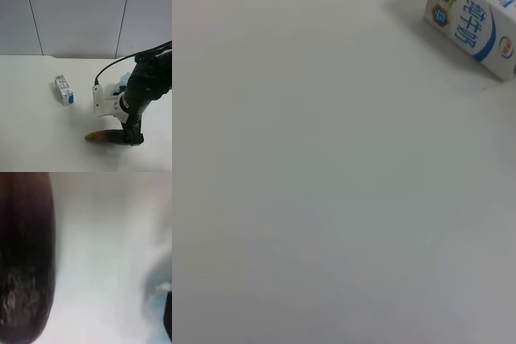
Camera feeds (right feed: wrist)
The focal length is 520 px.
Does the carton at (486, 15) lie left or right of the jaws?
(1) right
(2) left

1

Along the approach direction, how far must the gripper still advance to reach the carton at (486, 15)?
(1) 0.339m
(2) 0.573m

1

